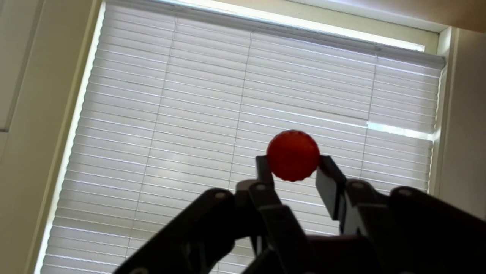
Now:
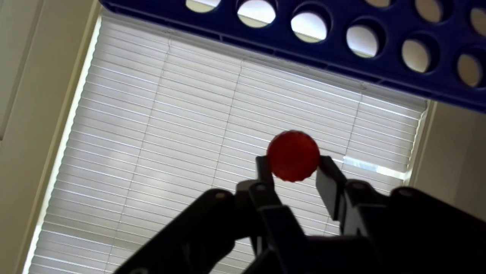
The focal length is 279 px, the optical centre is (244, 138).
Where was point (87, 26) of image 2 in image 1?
[92, 8]
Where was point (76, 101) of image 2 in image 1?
[84, 86]
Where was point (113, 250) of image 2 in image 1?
[131, 242]
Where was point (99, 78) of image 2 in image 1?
[106, 61]
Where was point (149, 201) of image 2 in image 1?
[166, 185]
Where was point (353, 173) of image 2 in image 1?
[378, 138]
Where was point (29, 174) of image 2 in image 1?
[37, 165]
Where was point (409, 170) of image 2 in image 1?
[437, 130]
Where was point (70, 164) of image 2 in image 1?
[80, 152]
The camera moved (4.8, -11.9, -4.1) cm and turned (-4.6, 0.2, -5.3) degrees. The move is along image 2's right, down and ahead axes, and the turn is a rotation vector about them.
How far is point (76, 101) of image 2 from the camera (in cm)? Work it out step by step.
Match in image 1: (84, 86)
Lens distortion: small
Corrected for the turn = (84, 86) rotated by (4.6, -0.2, 5.3) degrees = (86, 47)
Shift in y = 47 − 101 = -54 px
Pixels from centre = 47 − 138 = -91 px
Depth = (focal length × move down − pixels from centre × move ahead) / shift = (279 × (-11.9) − (-91) × (-4.1)) / (-54) = (-3320.1 − 373.1) / (-54) = -3693.2 / (-54) = 68.4 cm
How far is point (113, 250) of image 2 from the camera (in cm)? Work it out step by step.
Match in image 1: (131, 242)
Lens distortion: small
Corrected for the turn = (131, 242) rotated by (4.6, -0.2, 5.3) degrees = (125, 207)
Shift in y = 207 − 250 = -43 px
Pixels from centre = 207 − 138 = 69 px
Depth = (focal length × move down − pixels from centre × move ahead) / shift = (279 × (-11.9) − 69 × (-4.1)) / (-43) = (-3320.1 − (-282.9)) / (-43) = -3037.2 / (-43) = 70.6 cm
